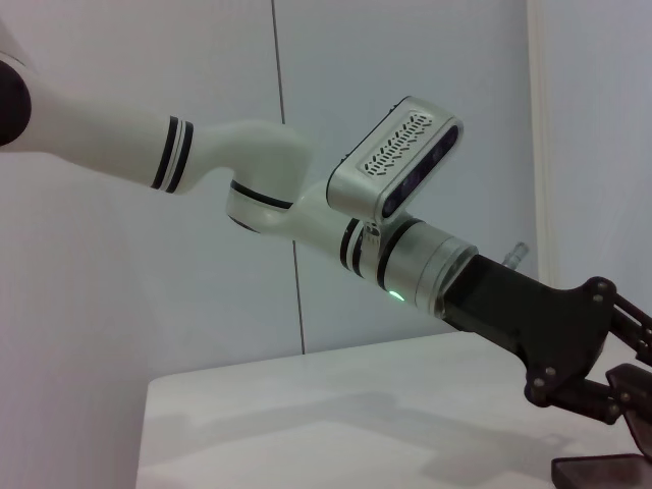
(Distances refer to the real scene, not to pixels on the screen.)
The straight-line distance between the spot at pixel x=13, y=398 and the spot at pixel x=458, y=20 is 0.733 meters.
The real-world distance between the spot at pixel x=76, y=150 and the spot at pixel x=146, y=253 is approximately 0.360 meters.
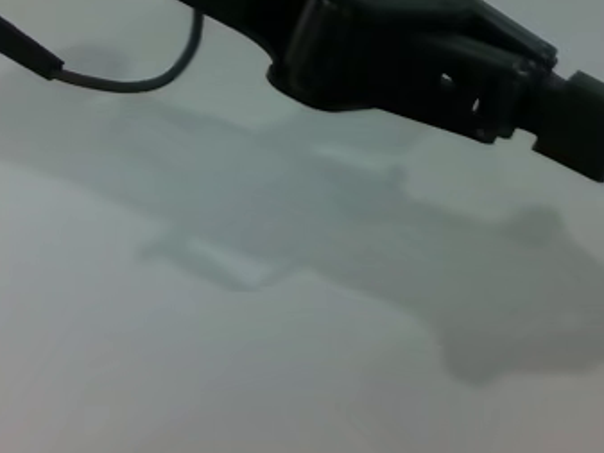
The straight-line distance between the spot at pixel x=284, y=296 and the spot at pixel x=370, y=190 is 0.065 meters.
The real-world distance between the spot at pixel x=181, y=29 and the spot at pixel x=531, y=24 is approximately 0.179 meters.
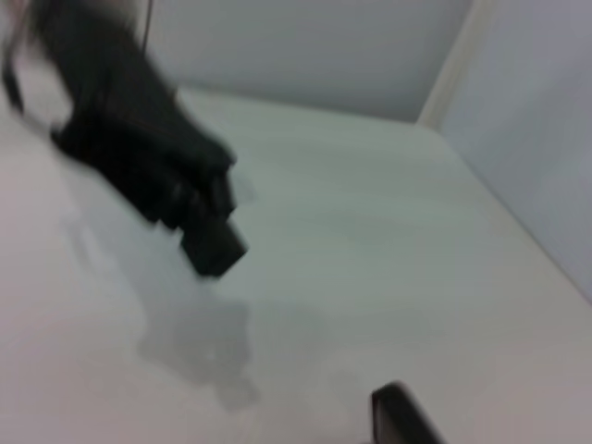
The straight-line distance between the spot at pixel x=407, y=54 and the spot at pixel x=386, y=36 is 0.044 meters.
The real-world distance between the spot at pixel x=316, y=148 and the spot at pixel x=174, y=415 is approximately 0.377 meters.
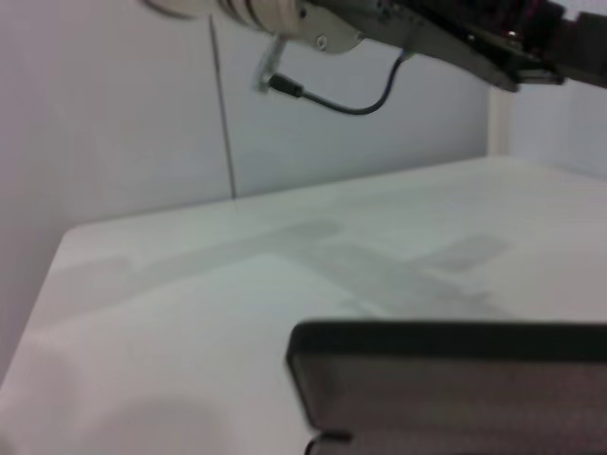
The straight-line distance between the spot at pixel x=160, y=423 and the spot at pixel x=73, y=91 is 0.451 meters.
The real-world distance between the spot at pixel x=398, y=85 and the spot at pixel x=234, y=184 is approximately 0.249 meters.
